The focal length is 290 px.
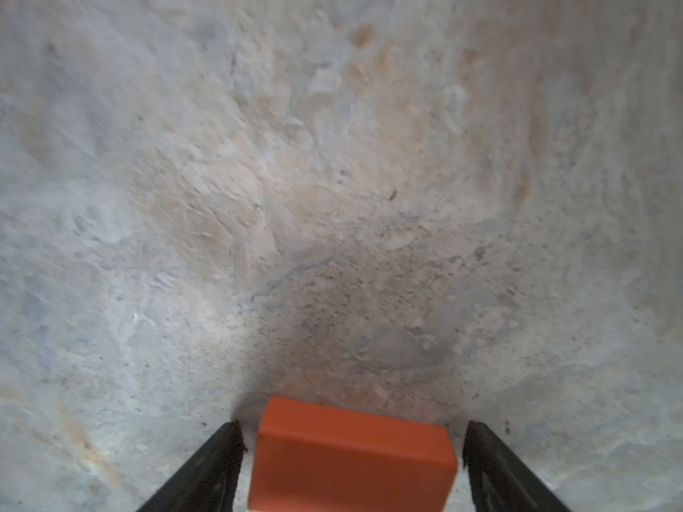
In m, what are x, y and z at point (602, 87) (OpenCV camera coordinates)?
(0.066, -0.039, 0.073)

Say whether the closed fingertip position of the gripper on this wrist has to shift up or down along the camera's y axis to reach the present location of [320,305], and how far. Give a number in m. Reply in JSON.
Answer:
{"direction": "up", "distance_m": 0.042}

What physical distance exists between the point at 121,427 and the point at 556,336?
0.479ft

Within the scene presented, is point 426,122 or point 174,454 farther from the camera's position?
point 174,454

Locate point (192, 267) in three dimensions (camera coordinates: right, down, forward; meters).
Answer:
(-0.043, 0.003, 0.085)

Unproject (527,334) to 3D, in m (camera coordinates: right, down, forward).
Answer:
(0.059, 0.023, 0.087)

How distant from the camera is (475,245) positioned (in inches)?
3.22

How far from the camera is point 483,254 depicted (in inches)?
3.23

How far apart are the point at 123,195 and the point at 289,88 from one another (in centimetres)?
5.2

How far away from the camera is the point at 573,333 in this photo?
86 mm

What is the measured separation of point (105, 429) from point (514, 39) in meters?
0.163

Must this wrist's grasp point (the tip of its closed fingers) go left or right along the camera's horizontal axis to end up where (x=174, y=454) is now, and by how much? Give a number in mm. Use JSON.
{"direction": "left", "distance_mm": 61}

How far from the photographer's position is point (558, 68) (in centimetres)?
7.2

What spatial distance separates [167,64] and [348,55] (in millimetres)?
44

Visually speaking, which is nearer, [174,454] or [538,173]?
[538,173]

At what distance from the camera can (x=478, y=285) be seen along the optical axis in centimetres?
8.4

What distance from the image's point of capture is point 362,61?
73 mm

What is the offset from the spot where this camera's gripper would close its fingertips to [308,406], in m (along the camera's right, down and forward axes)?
(-0.013, -0.011, 0.001)

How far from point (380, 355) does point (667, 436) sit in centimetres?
10.7

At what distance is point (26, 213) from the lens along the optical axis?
8.3 cm

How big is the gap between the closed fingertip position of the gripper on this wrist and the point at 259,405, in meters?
0.031

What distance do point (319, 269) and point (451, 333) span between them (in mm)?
45

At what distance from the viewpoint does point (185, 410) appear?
3.75 inches

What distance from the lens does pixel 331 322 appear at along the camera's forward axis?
0.088 meters
